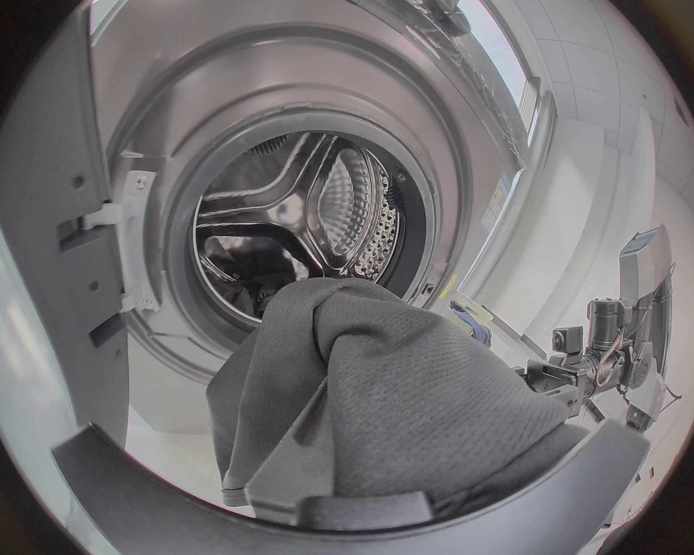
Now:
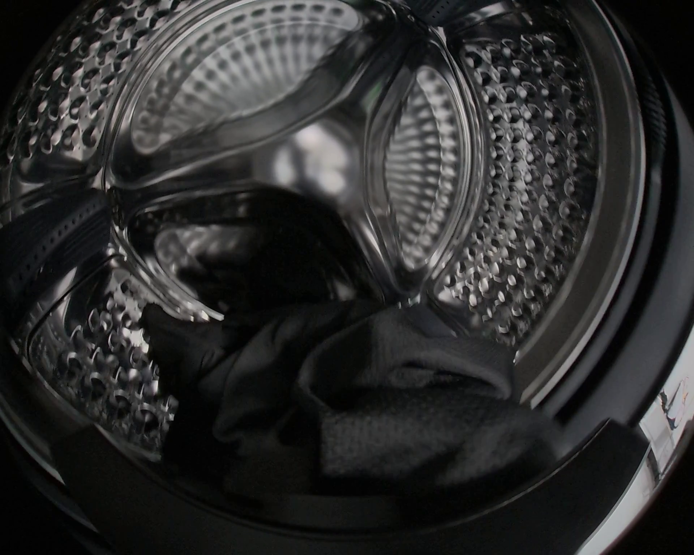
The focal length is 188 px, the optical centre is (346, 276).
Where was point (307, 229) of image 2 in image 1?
[281, 239]
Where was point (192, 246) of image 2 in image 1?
[225, 244]
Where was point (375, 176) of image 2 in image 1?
[311, 215]
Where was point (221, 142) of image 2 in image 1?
[245, 203]
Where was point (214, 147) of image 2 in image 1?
[242, 205]
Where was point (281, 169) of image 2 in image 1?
[271, 215]
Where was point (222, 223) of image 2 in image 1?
[244, 235]
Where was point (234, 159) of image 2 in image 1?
[251, 210]
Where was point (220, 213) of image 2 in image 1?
[243, 231]
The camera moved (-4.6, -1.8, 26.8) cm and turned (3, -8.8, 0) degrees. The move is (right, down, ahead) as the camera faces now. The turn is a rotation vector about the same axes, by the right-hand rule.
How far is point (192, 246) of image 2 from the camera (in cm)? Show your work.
Match in image 1: (225, 244)
Lens distortion: too large to triangulate
Estimated depth ≈ 18.2 cm
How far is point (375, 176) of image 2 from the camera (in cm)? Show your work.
Match in image 1: (311, 215)
Lens distortion: too large to triangulate
Estimated depth ≈ 18.2 cm
